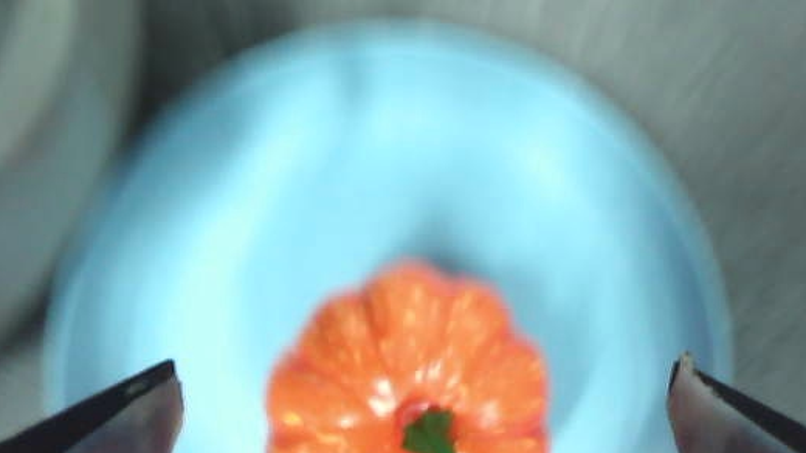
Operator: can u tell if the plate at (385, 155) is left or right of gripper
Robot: left
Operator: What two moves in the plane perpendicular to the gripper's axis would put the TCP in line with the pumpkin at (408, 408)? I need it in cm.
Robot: left by 0.5, then down by 2.9
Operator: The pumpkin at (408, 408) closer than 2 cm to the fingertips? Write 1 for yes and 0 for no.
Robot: 0
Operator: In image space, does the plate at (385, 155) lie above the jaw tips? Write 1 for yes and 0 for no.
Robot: 1
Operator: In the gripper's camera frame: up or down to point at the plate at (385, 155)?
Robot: up
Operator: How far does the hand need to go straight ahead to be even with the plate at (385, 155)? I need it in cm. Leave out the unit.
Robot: 11.9
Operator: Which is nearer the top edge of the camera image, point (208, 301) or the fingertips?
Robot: point (208, 301)
